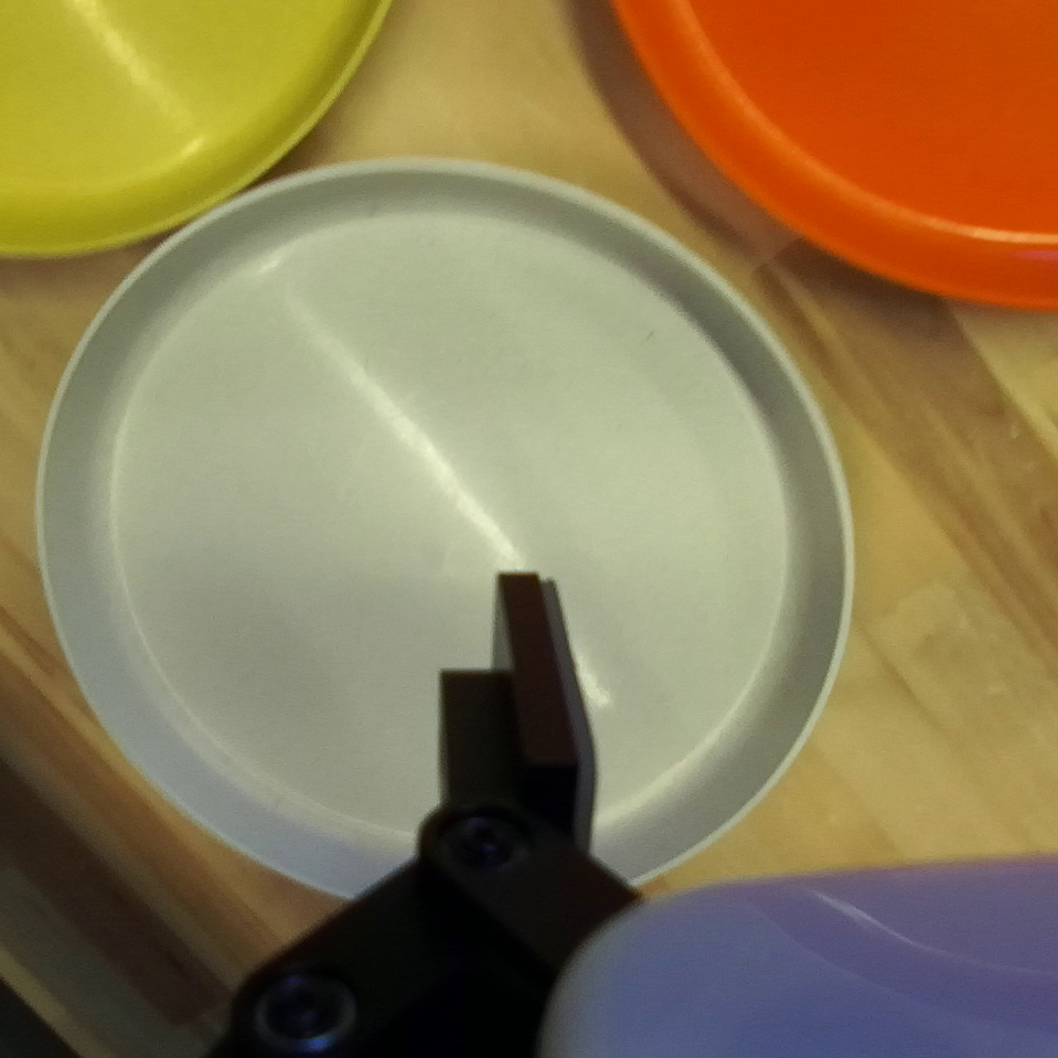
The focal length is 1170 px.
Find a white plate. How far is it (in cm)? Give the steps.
Pixel: (405, 488)
Endpoints: (39, 544), (849, 505)
Span in the image = sqrt((849 - 39)^2 + (544 - 505)^2) = 811 px
Real span: about 24.8 cm
Distance = focal length * real span / span in the image = 1170 * 24.8 / 811 = 35.8 cm
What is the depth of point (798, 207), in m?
0.301
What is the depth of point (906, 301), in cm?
32.1
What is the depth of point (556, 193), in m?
0.310
